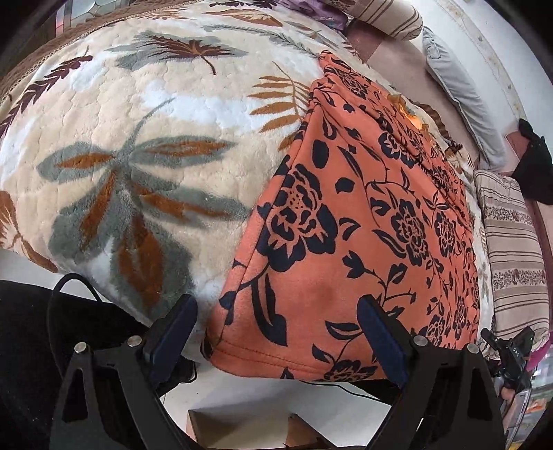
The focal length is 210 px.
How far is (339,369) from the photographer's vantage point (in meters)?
0.12

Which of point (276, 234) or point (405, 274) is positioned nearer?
point (276, 234)

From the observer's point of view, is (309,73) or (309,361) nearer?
(309,361)

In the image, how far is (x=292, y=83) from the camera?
195mm

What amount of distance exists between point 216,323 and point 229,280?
0.03m

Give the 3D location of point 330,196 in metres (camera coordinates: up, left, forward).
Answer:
(0.030, -0.039, 0.144)

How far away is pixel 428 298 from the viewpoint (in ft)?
0.57

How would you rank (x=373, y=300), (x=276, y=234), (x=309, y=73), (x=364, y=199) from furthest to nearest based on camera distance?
(x=309, y=73)
(x=364, y=199)
(x=276, y=234)
(x=373, y=300)

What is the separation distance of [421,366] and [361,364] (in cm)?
9.6

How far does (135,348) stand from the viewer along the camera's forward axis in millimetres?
61

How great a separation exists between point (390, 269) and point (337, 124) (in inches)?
5.61

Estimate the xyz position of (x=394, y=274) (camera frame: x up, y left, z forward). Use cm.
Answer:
(-3.0, -9.9, 15.5)

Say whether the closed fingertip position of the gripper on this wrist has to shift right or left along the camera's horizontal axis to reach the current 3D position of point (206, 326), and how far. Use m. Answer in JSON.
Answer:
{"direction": "left", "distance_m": 0.039}

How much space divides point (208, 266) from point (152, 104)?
0.411 feet

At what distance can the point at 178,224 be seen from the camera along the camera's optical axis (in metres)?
0.11

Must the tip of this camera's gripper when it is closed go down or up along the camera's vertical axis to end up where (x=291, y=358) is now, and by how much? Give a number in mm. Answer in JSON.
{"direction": "down", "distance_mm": 37}

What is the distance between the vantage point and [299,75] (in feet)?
0.71

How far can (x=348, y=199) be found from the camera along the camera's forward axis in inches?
5.95

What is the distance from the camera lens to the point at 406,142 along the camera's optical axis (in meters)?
0.26

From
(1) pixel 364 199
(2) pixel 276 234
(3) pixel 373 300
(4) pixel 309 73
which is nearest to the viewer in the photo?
(3) pixel 373 300

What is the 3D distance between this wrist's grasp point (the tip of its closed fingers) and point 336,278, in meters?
0.04

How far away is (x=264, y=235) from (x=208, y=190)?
1.63 inches

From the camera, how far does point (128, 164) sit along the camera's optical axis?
99 millimetres

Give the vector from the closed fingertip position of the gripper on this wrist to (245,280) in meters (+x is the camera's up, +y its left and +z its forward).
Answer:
(0.012, 0.015, -0.021)

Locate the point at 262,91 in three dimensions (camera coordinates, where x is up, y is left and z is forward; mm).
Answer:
(138, 12, 165)

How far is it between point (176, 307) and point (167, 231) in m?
0.04

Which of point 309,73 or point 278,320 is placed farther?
point 309,73
